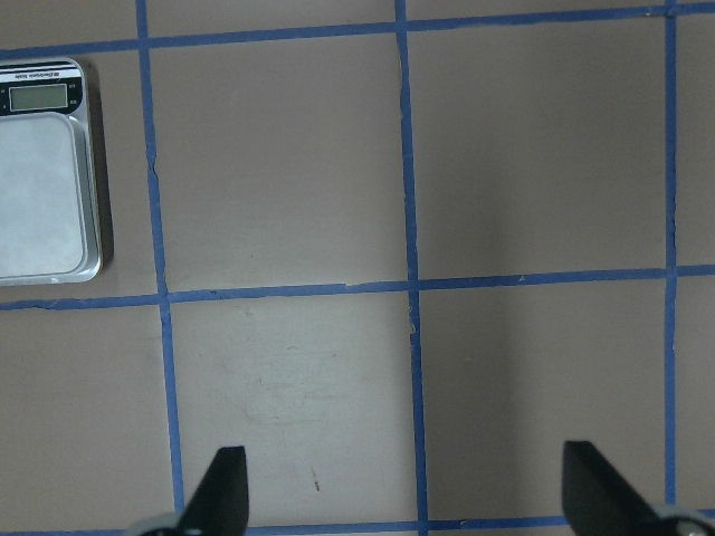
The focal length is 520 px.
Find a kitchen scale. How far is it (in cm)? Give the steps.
Position in the image: (45, 179)
Edges: (56, 60), (56, 283)
Size in pixels = 283 − 60 = 223 px
Actual size ≈ 20.1 cm
Distance = focal length × actual size / size in pixels = 520 × 20.1 / 223 = 46.9 cm
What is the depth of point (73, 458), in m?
0.52
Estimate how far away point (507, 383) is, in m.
0.50
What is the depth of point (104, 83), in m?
0.49
